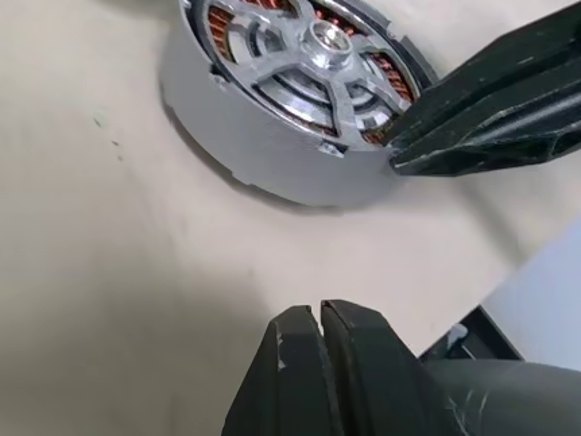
Between the surface at (x=365, y=365) and the surface at (x=216, y=234), what's the distance in inches?
3.2
Between the surface at (x=392, y=385) and the surface at (x=50, y=332), what's the distance in inches?
3.0
Between the surface at (x=121, y=330) and the surface at (x=473, y=386), what's the distance in inches?
12.9
Which is nearest the camera out of the surface at (x=144, y=392) and the surface at (x=365, y=365)?
surface at (x=365, y=365)
Would the surface at (x=121, y=330) be farther from the viewpoint than the surface at (x=392, y=385)? Reply YES or NO.
YES
Would you say the surface at (x=473, y=386) is behind the surface at (x=50, y=332), depth-wise, from the camera's view? Reply YES or NO.
YES
